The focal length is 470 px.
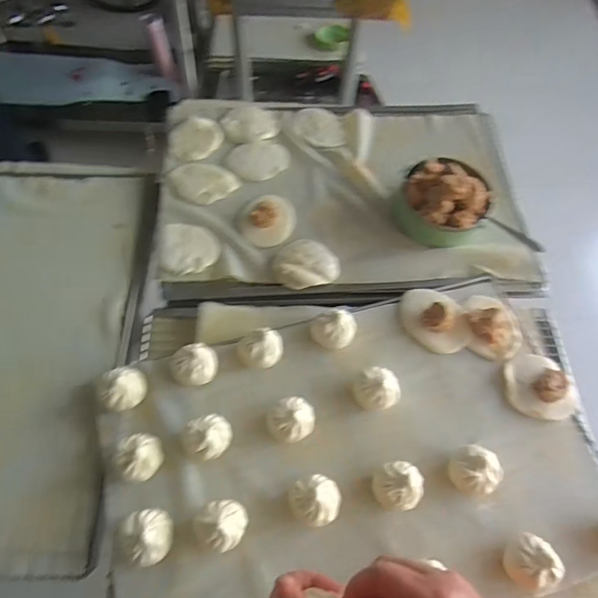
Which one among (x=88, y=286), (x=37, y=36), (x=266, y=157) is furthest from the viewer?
(x=37, y=36)

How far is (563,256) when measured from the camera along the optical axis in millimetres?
2122

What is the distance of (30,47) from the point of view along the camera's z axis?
2204 millimetres

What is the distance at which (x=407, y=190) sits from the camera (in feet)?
2.44

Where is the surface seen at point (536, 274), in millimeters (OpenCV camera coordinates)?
(370, -37, 746)

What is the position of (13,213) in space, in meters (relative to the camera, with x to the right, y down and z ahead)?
(-0.454, -0.136, 0.742)

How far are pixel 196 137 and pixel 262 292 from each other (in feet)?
1.06

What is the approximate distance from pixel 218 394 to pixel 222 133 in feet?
1.57

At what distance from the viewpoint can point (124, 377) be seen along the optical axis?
0.58 metres

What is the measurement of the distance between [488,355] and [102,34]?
2314 millimetres

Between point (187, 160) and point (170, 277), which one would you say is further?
point (187, 160)

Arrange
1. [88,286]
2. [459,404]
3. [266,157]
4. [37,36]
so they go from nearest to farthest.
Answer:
[459,404]
[88,286]
[266,157]
[37,36]

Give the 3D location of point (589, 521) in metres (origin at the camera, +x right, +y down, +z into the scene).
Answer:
(0.339, 0.261, 0.556)

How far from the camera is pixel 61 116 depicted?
185.5 cm

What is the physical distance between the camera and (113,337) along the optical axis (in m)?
0.66

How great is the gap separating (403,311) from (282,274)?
0.18 meters

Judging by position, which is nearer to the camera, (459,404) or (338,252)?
(459,404)

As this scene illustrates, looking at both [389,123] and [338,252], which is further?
[389,123]

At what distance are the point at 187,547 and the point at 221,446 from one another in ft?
0.37

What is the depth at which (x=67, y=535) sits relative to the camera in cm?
53.3

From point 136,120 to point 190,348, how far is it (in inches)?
63.09

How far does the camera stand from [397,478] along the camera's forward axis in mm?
525

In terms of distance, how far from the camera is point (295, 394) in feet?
2.00
